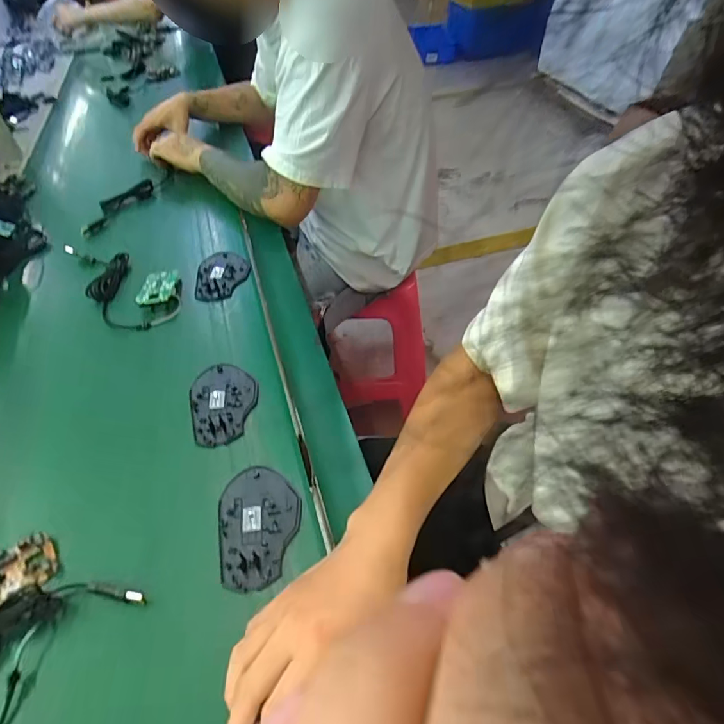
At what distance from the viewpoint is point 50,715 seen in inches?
14.28

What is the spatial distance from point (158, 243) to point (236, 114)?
514mm

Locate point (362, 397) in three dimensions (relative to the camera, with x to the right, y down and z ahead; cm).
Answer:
(0.1, 10.1, 128.8)

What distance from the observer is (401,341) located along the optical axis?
46.73 inches

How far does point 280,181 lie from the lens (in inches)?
27.75

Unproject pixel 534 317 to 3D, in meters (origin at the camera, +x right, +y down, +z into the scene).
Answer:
(0.143, -0.037, 0.376)

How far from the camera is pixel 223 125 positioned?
115.4 cm

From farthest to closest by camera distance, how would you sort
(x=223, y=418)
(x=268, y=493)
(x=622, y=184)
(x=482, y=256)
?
(x=482, y=256) > (x=223, y=418) > (x=268, y=493) > (x=622, y=184)

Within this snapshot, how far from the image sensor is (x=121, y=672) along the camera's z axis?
0.392 m

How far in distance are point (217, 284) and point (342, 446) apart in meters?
0.335

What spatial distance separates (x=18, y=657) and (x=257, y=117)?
1.192m

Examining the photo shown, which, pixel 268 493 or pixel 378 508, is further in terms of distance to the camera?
pixel 268 493

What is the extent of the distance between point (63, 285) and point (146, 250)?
15.4cm

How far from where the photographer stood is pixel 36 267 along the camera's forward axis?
767 mm

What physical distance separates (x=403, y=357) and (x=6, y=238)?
0.873 meters

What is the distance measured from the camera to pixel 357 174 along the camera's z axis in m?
0.842

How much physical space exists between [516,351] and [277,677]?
300 mm

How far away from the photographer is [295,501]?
42.2 cm

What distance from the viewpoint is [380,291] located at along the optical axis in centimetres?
99.7

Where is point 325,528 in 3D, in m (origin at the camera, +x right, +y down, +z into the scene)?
(-0.033, 0.152, 0.412)

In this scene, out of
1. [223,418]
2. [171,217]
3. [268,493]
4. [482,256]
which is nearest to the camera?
[268,493]

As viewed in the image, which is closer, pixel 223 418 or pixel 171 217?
pixel 223 418

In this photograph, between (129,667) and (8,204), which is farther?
(8,204)
